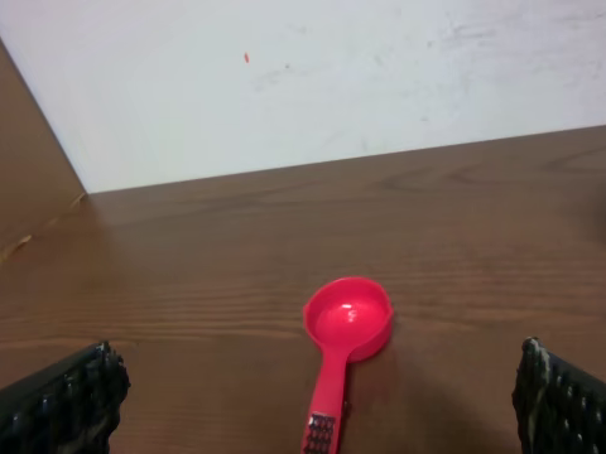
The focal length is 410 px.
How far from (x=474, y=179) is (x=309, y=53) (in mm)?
271

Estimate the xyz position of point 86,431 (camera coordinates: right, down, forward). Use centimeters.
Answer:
(-4.5, 4.2, 8.6)

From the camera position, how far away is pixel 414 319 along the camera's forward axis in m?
0.317

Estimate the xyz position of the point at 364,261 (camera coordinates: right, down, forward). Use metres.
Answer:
(0.060, 0.034, 0.395)

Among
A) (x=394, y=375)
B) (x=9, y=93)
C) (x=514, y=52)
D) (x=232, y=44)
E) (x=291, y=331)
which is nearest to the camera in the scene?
(x=394, y=375)

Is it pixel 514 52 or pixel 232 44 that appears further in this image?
pixel 232 44

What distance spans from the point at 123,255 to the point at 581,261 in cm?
49.0

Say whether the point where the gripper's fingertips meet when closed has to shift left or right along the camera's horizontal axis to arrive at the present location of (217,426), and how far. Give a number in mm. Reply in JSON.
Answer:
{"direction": "left", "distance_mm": 61}

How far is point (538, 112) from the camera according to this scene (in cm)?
53.4

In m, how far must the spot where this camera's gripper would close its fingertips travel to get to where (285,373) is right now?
0.220

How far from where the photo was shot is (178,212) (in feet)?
1.921

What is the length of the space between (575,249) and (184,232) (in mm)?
428

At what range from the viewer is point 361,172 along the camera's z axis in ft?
1.862

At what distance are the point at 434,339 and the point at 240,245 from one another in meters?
0.252

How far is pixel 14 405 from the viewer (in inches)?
2.63

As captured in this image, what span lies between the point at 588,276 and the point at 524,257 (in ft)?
0.165

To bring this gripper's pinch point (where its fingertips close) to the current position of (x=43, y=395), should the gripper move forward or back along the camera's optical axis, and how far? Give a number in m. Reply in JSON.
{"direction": "back", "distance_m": 0.023}

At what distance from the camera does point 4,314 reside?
0.459 meters

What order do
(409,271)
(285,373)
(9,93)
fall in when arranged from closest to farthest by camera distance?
(285,373), (409,271), (9,93)

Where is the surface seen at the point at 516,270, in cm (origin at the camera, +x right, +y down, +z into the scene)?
(18.0, 3.7, 33.5)

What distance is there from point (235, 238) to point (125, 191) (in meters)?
0.321

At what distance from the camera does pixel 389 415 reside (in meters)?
0.254

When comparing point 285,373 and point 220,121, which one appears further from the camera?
point 220,121

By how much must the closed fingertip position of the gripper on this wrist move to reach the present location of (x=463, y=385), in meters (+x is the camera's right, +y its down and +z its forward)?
(0.100, 0.069, 0.163)

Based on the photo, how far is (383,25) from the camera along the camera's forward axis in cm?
51.4

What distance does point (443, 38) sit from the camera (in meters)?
0.508

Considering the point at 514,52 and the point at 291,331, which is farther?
the point at 514,52
